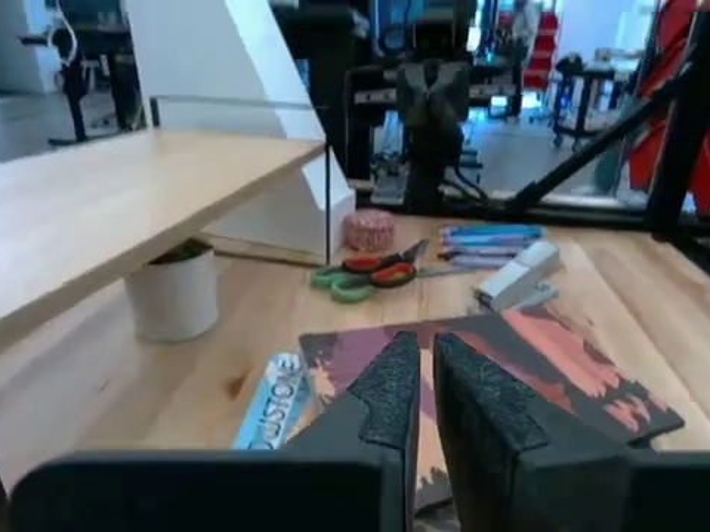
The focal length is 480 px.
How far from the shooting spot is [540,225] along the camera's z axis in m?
0.738

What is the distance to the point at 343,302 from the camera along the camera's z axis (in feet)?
1.623

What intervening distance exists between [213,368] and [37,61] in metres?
5.285

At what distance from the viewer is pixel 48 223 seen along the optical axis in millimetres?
276

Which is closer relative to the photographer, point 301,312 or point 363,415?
point 363,415

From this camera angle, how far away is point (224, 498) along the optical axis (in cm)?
3.6

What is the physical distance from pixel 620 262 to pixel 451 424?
60.6 cm

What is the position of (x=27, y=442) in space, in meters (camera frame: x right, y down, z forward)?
(-0.213, 0.115, 0.322)

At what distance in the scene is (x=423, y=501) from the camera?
246 mm

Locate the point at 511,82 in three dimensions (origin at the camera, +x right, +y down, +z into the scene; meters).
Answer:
(0.167, -0.196, 0.500)

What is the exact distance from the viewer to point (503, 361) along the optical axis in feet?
1.139

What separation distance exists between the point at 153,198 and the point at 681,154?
70.2 centimetres

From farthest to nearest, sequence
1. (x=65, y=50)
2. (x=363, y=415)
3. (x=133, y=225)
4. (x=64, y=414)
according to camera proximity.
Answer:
1. (x=65, y=50)
2. (x=64, y=414)
3. (x=133, y=225)
4. (x=363, y=415)

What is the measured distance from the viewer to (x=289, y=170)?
17.13 inches

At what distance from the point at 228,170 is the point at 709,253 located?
72.1 cm

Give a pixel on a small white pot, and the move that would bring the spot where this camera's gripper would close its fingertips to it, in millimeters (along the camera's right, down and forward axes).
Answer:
[173, 290], offset (-169, 1, 305)

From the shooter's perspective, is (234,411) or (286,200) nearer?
(234,411)

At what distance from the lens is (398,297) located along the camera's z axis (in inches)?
19.88
